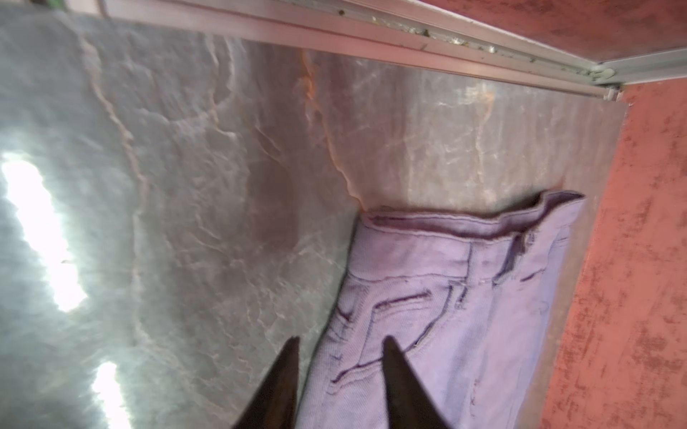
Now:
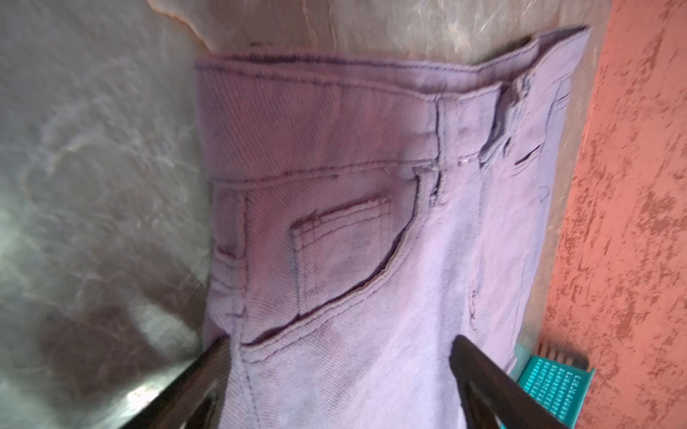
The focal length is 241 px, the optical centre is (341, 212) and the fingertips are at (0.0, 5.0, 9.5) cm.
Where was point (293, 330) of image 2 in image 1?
[353, 373]
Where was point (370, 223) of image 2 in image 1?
[415, 312]
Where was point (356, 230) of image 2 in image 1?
[406, 315]
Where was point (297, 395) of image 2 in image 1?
[341, 424]
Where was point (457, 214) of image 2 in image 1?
[472, 317]
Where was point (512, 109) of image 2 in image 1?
[519, 256]
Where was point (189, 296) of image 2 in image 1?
[312, 337]
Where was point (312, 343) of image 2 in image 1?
[362, 386]
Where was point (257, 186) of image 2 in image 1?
[371, 284]
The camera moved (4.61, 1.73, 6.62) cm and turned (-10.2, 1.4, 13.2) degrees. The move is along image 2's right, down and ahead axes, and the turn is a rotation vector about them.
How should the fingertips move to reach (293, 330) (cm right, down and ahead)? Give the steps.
Match in image 1: (353, 373)
Lens distortion: small
With the camera's turn undone = (353, 373) rotated by (10.2, -1.4, -13.2) degrees = (375, 312)
Disparity in x = 375 - 293 = 82 px
Pixels from centre = 375 - 341 = 34 px
Depth = (focal length * move right - pixels from centre * move ahead) / disparity = (241 * 4.61 - 34 * 6.62) / 82 = (1111.01 - 225.08) / 82 = 885.93 / 82 = 10.8 cm
Right of the camera ≈ -2.1 cm
Down from the camera ≈ 4.9 cm
Offset = (right, down, depth) - fingertips = (-2.1, 4.9, 10.8) - (0.0, 5.0, 9.5) = (-2.1, -0.1, 1.3) cm
Between the fingers? maybe
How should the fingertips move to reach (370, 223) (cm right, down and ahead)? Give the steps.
Match in image 1: (415, 312)
Lens distortion: small
With the camera's turn undone = (415, 312) rotated by (10.2, -1.4, -13.2) degrees = (420, 247)
Disparity in x = 420 - 370 = 50 px
Pixels from centre = 420 - 341 = 79 px
Depth = (focal length * move right - pixels from centre * move ahead) / disparity = (241 * 4.61 - 79 * 6.62) / 50 = (1111.01 - 522.98) / 50 = 588.03 / 50 = 11.8 cm
Right of the camera = (x - centre x) * depth / focal length = (370 - 341) * 11.8 / 241 = 1.4 cm
Down from the camera = (y - centre y) * depth / focal length = (223 - 212) * 11.8 / 241 = 0.5 cm
Offset = (right, down, depth) - fingertips = (1.4, 0.5, 11.8) - (0.0, 5.0, 9.5) = (1.4, -4.5, 2.3) cm
Between the fingers? no
